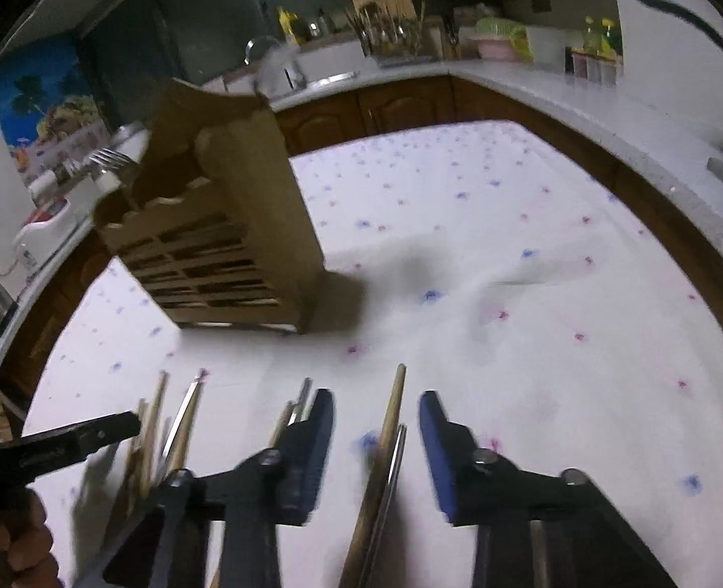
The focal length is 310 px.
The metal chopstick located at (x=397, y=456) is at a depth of 125 mm.
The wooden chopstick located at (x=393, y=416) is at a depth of 138 mm.
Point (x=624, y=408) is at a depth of 101 mm.
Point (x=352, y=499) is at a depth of 115 mm.
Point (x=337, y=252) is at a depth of 246 mm.
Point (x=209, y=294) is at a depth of 185 mm.
